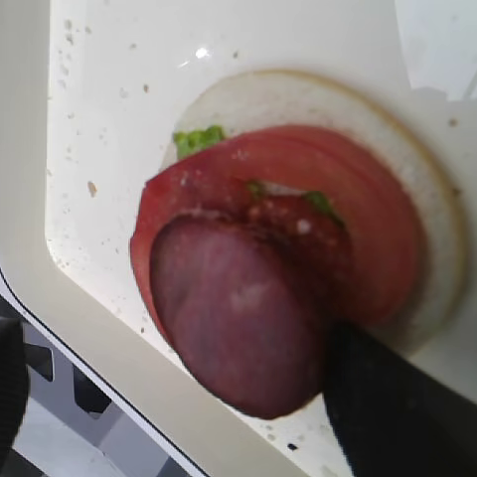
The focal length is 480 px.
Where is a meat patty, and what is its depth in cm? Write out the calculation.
Location: (238, 318)
Edge pixels: (175, 219), (300, 406)
Size in pixels = √((300 - 175)² + (406 - 219)²) = 225 px
True size ≈ 5.6 cm
Distance = focal length × true size / size in pixels = 480 × 5.6 / 225 = 11.9 cm
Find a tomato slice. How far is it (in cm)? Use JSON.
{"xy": [383, 204], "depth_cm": 10.9}
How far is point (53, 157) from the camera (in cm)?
22.2
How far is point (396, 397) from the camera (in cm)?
8.6
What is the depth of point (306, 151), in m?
0.112
